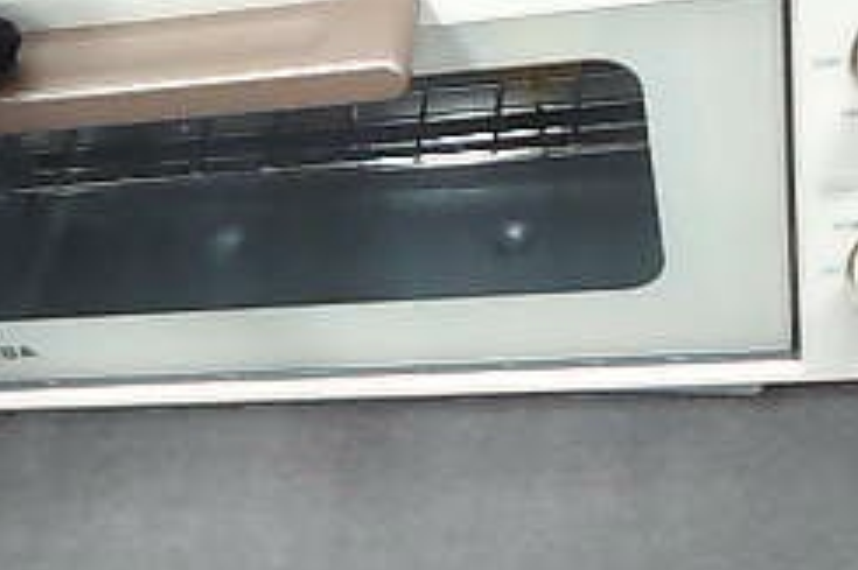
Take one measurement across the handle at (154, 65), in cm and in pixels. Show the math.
Physical size ≈ 2.4 cm
Edge pixels: (150, 21), (161, 122)
Size in the image = √((161 − 150)² + (122 − 21)²) = 102 px
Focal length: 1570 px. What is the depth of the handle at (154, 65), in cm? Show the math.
Depth = focal length × physical size / size in the image = 1570 × 2.4 / 102 = 36.9 cm
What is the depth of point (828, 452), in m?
0.473
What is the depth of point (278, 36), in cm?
35.2
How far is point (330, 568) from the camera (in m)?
0.490
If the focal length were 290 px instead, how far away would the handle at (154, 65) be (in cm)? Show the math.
Depth = focal length × physical size / size in the image = 290 × 2.4 / 102 = 6.8 cm
